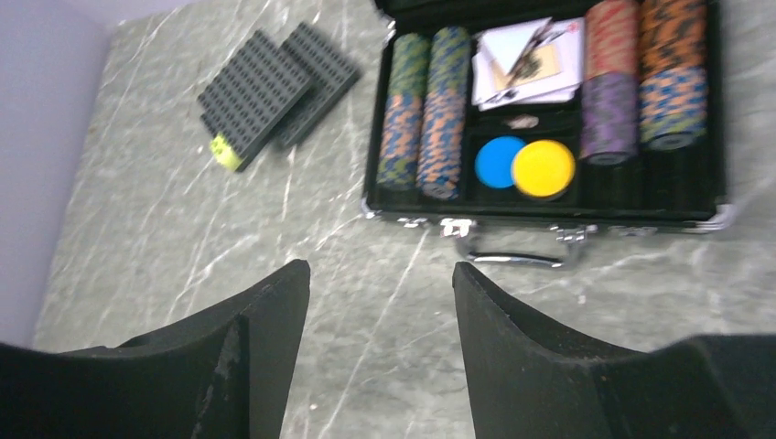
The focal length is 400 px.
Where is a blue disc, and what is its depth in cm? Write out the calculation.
Pixel: (497, 155)
Opposite edges: (490, 186), (505, 136)
Span in pixels = √((505 - 490)² + (186 - 136)²) = 52 px
Actual span ≈ 5.0 cm
Depth = focal length · actual span / span in pixels = 400 · 5.0 / 52 = 38.5 cm
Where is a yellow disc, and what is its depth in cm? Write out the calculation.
Pixel: (543, 164)
Opposite edges: (511, 168), (574, 168)
Span in pixels = 574 - 511 = 63 px
Actual span ≈ 5.2 cm
Depth = focal length · actual span / span in pixels = 400 · 5.2 / 63 = 33.0 cm
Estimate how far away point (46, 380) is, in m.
0.042
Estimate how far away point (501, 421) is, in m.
0.080
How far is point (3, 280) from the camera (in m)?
0.667
